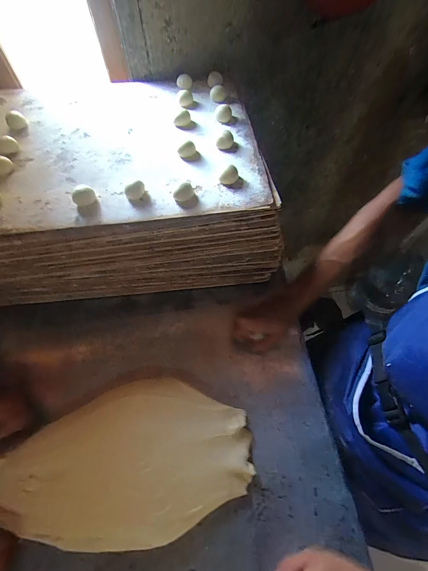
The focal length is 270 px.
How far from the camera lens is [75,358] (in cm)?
50.3

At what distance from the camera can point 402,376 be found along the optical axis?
29.4 centimetres

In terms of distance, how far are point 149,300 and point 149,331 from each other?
0.229 ft

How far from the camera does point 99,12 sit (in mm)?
592

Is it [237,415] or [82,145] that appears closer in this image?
[237,415]

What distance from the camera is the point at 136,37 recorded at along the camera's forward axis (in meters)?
0.582

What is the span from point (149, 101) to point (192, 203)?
375 millimetres

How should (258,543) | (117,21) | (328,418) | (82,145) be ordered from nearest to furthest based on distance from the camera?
(258,543), (328,418), (82,145), (117,21)

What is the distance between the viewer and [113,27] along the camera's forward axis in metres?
0.584

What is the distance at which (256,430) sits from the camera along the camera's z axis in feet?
1.416

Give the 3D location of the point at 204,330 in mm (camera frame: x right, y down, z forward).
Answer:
(-18, 87, 512)

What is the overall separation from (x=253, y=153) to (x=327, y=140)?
1.620ft

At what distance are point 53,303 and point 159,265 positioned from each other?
9.98 inches

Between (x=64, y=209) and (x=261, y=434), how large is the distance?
476 millimetres

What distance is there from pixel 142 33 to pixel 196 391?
2.458ft

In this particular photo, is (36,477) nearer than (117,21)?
Yes

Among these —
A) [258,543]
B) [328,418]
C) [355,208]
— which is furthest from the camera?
[355,208]

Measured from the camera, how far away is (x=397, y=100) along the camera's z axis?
76.2cm

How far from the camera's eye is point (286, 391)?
1.498ft

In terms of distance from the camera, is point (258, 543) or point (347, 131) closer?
point (258, 543)

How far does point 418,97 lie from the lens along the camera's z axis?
30.16 inches

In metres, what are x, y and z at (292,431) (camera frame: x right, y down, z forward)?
(0.126, 0.235, 0.429)

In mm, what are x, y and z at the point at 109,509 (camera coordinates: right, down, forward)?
(-138, 296, 352)
